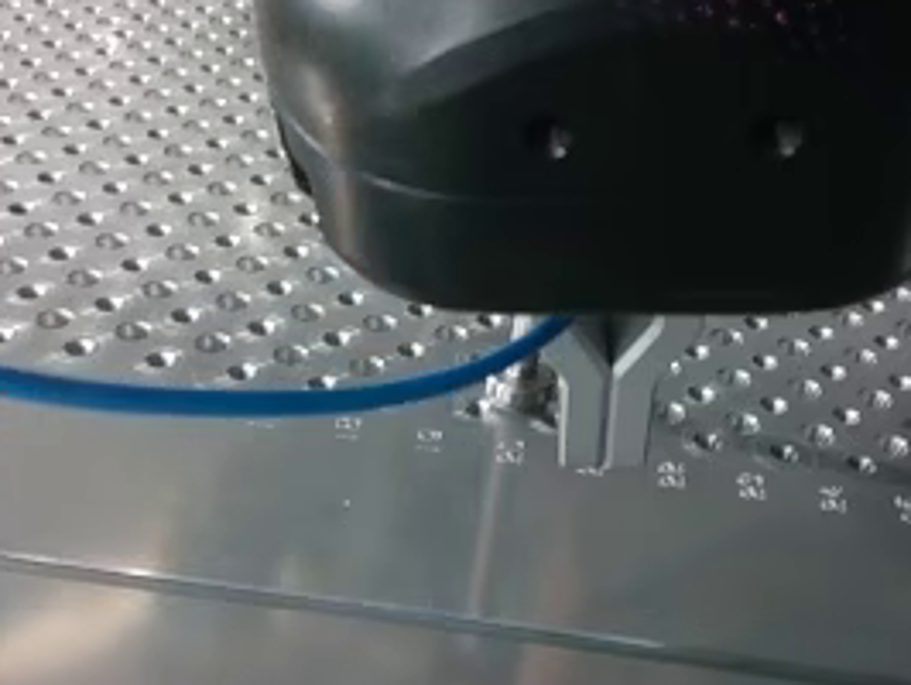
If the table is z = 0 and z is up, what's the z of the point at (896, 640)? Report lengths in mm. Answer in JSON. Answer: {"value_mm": 0}
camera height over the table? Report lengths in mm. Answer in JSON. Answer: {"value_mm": 166}
